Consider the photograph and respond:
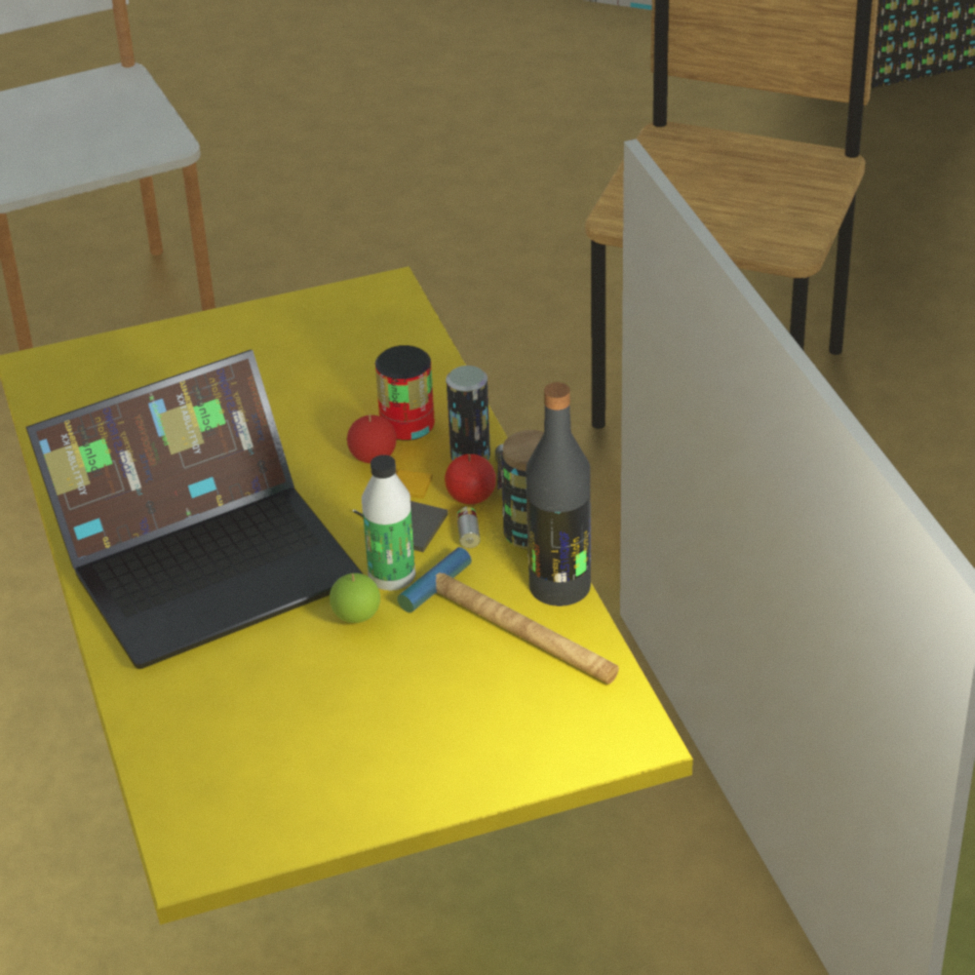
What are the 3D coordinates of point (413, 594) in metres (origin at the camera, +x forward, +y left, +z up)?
(2.675, 0.089, -0.130)

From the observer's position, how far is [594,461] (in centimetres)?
422.0

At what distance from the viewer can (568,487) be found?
101.20 inches

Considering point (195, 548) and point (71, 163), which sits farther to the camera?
point (71, 163)

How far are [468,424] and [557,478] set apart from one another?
0.31m

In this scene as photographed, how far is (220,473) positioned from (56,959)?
950mm

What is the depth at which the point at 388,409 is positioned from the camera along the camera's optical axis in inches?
114.89

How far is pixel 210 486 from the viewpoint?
9.235 feet

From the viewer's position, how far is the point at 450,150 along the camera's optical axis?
5.13 metres

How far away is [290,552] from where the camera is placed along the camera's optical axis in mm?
2761

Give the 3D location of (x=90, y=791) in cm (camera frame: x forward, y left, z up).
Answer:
(360.2, 64.9, -49.6)

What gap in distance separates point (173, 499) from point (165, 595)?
0.15m

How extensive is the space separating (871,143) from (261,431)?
2.64m

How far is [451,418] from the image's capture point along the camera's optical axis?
9.369 ft

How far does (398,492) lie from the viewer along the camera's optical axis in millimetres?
2641

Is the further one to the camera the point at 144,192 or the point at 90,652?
the point at 144,192

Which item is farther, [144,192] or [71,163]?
[144,192]
